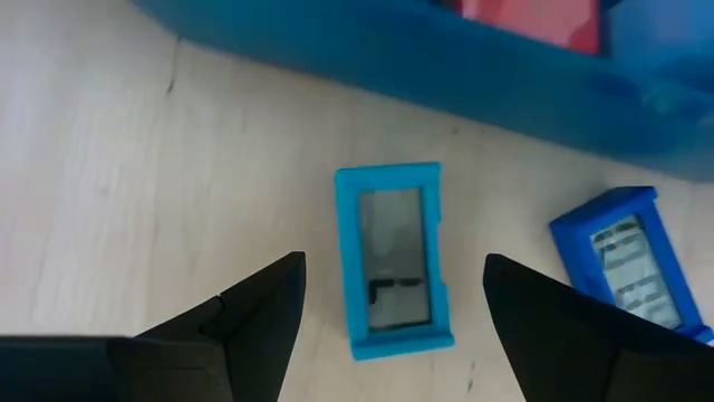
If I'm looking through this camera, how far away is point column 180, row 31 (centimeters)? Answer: 11.4 centimeters.
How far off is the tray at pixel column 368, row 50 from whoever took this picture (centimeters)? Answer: 9.5 centimeters.
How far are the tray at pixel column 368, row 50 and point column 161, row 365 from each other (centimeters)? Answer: 8.4 centimeters.
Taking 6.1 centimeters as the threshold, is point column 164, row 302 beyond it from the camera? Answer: Yes.
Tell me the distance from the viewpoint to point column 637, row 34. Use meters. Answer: 0.112 meters.
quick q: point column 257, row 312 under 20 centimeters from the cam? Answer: Yes.
